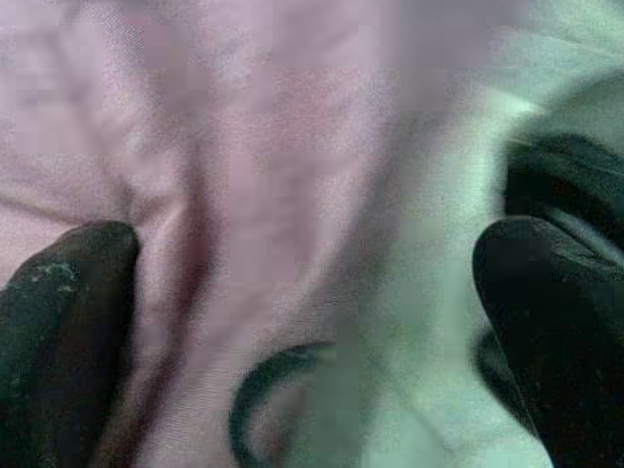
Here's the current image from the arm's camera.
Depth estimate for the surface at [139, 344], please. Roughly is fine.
10 cm
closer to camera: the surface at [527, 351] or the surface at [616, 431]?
the surface at [616, 431]
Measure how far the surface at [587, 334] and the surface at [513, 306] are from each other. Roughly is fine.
2 cm
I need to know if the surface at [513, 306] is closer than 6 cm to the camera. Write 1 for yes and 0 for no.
0
